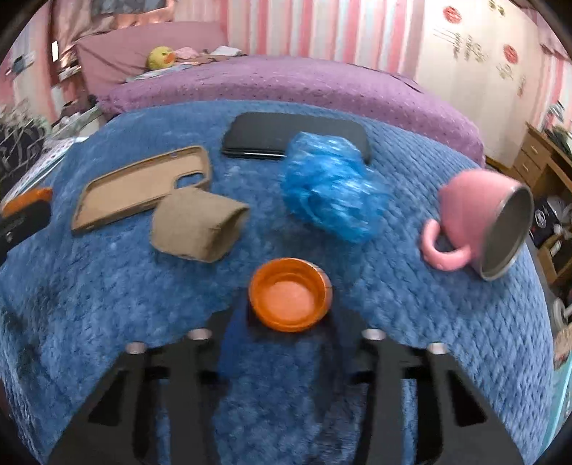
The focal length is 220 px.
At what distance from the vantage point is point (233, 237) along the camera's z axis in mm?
135

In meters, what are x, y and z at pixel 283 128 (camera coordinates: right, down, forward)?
(-0.002, -0.107, 0.214)

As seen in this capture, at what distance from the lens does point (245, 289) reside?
107mm

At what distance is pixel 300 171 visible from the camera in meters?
0.133

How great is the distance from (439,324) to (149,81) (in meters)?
1.458

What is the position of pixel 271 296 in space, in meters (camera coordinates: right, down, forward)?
(-0.007, 0.031, 0.107)

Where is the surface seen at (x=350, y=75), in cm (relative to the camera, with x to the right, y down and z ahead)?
(30.7, -74.6, 83.6)

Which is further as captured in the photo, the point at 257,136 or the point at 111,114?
the point at 111,114

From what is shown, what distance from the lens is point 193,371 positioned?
0.055m

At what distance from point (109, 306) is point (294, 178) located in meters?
0.143

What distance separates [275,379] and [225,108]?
320 mm

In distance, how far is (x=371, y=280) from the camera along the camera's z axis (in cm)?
12.3

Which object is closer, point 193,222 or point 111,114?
point 193,222

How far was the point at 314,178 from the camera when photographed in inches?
5.06

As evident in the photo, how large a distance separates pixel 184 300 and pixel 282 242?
69mm

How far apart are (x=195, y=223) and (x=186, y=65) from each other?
1.895m

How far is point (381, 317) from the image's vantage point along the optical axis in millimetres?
107

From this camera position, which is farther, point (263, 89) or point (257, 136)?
point (263, 89)

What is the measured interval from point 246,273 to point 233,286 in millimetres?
11

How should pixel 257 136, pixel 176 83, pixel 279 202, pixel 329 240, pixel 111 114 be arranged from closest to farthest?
1. pixel 329 240
2. pixel 279 202
3. pixel 257 136
4. pixel 176 83
5. pixel 111 114

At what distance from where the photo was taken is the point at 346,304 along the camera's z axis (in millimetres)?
113

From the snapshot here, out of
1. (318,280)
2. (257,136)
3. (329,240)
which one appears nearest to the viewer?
(318,280)

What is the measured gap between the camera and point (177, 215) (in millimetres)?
120
